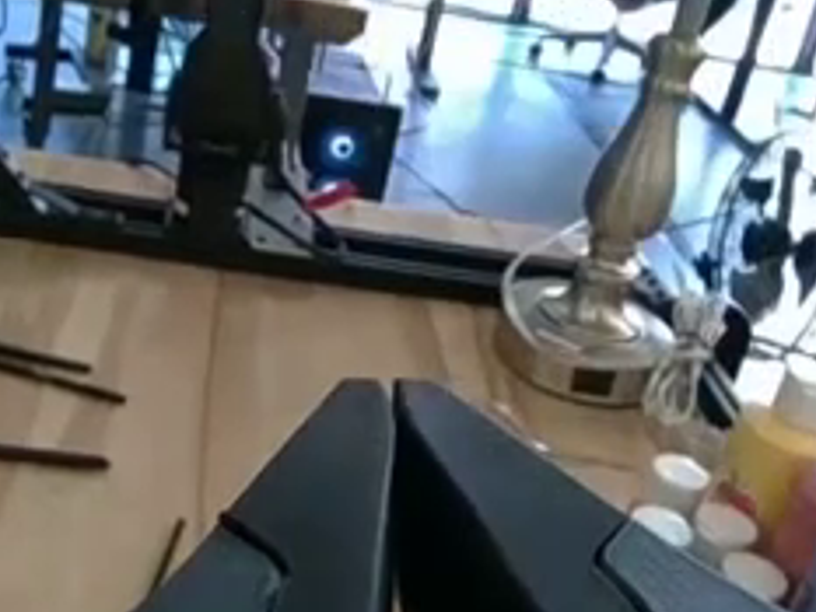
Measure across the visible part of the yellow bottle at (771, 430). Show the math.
Real size ~ 3.9 cm
Endpoints: (745, 409), (815, 467)
Apparent size = sqrt((815 - 745)**2 + (467 - 409)**2) = 91 px
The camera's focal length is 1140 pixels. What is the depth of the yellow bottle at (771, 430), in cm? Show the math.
Depth = focal length * real size / apparent size = 1140 * 3.9 / 91 = 48.9 cm
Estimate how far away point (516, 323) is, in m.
0.804
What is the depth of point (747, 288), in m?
2.778
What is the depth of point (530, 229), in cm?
102.4
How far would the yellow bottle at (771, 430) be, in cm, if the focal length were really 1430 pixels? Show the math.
Depth = focal length * real size / apparent size = 1430 * 3.9 / 91 = 61.3 cm
